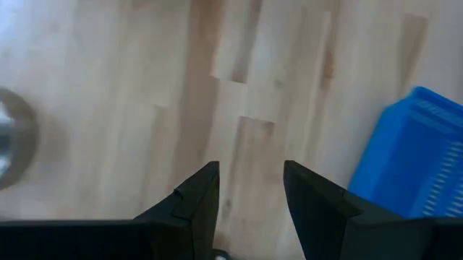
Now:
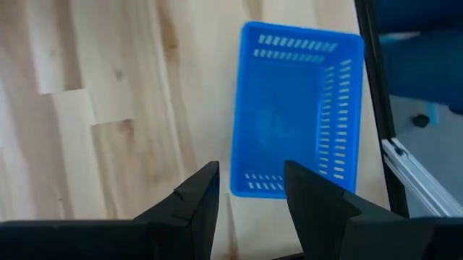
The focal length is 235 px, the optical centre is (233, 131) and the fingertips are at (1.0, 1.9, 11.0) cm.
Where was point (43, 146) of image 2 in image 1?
[197, 118]
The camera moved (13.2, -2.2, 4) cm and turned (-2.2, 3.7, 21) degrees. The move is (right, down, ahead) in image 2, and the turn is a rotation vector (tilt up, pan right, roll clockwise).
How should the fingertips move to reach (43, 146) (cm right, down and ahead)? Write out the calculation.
In image 1: (197, 118)
Lens distortion: small
Without the rotation = (197, 118) rotated by (2.2, -3.7, -21) degrees = (178, 126)
Disparity in x = 178 − 43 = 135 px
Pixels from centre = 178 − 233 = -55 px
Depth = (focal length × move right − pixels from centre × move ahead) ÷ disparity = (235 × 13.2 − (-55) × 4) ÷ 135 = (3102 − (-220)) ÷ 135 = 3322 ÷ 135 = 24.6 cm
Right of the camera ≈ -20.2 cm
Down from the camera ≈ 1.5 cm
From the fingertips = (right, down, depth) − fingertips = (-20.2, 1.5, 24.6) − (1.0, 1.9, 11.0) = (-21.2, -0.4, 13.6) cm
Would closing now pinch that exact spot? no
